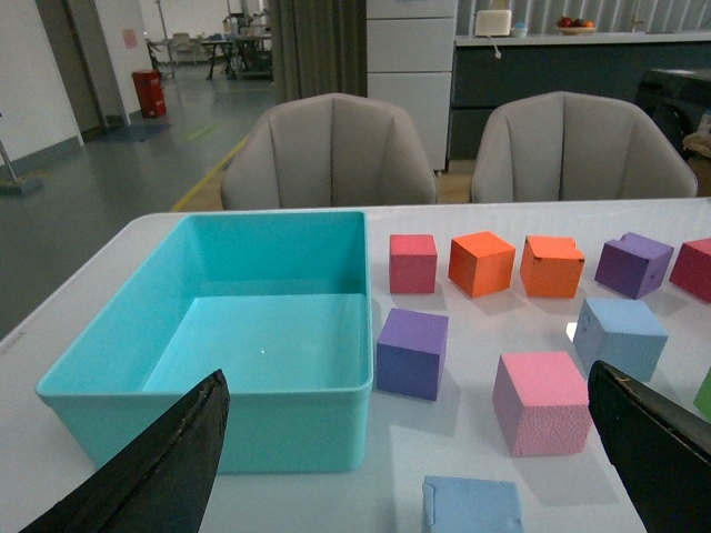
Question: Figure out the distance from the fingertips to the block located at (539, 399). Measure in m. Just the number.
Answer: 0.283

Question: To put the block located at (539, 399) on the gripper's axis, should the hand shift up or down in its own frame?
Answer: down

